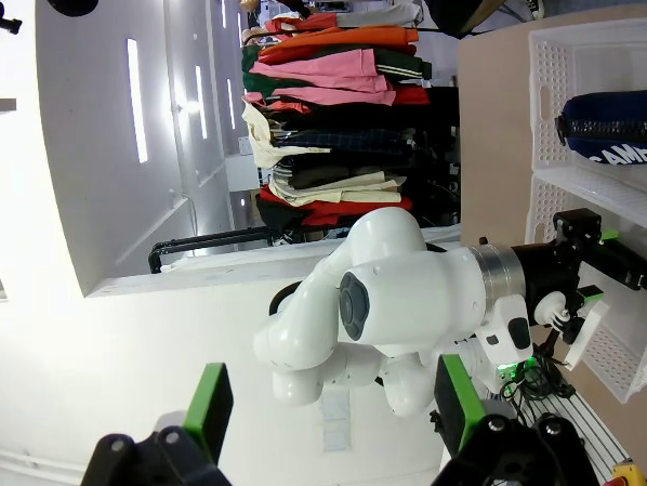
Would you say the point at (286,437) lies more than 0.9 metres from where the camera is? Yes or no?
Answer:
yes
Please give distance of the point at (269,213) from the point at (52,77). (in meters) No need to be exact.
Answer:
1.4 metres
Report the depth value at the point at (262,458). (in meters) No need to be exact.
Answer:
2.3 metres
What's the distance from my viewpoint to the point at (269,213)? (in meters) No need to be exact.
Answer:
2.0 metres
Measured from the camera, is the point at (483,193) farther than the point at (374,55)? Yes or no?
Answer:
no
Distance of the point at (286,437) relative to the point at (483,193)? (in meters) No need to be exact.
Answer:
2.0 metres
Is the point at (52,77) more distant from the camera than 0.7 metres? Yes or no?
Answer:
yes
